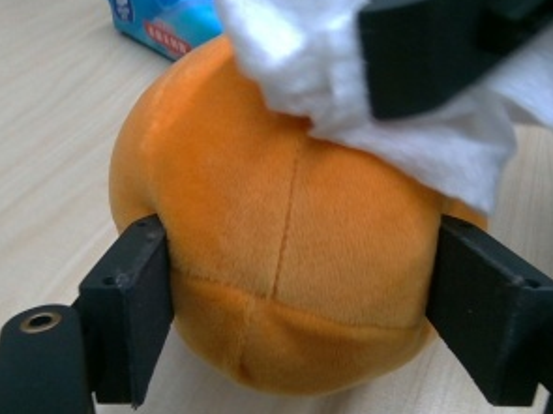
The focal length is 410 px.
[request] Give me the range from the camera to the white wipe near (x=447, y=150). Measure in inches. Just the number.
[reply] 3.2
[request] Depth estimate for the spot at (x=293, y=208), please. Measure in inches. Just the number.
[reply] 3.0
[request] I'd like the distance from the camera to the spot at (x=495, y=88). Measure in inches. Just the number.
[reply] 3.0
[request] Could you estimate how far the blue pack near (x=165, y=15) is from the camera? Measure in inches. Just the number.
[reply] 11.8
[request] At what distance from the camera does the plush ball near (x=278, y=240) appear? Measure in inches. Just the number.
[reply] 3.1
